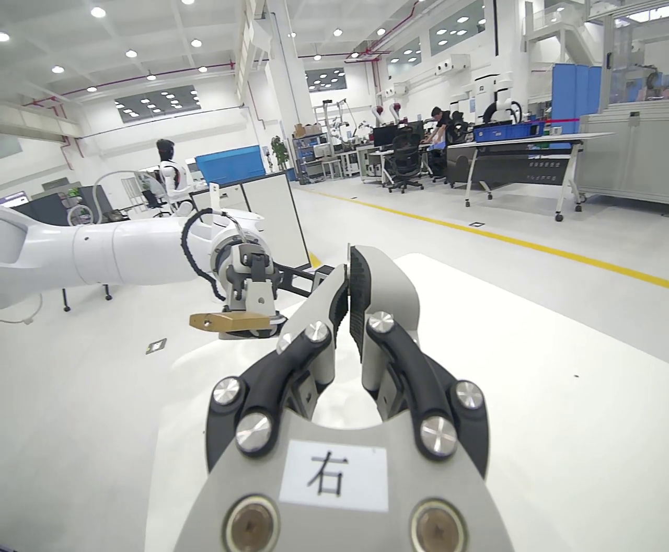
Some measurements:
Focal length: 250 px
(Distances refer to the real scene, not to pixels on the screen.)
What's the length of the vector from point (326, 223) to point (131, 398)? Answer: approximately 2.804 m
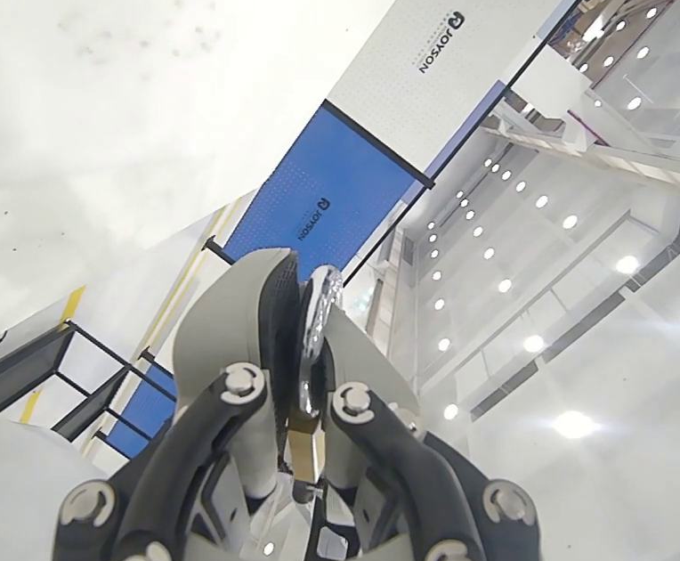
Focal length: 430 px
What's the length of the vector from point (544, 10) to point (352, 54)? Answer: approximately 2.597 m
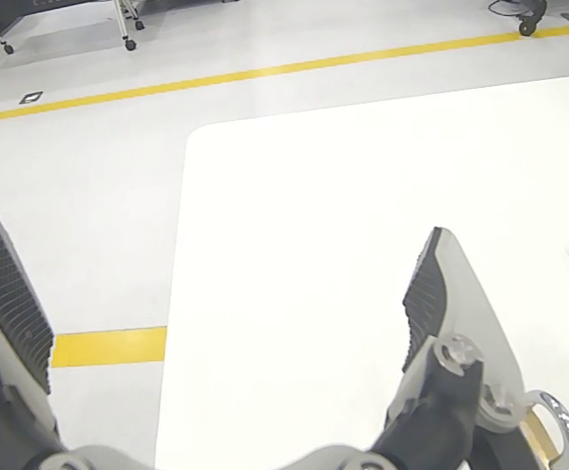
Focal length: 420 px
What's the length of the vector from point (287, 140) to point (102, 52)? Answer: approximately 2.458 m
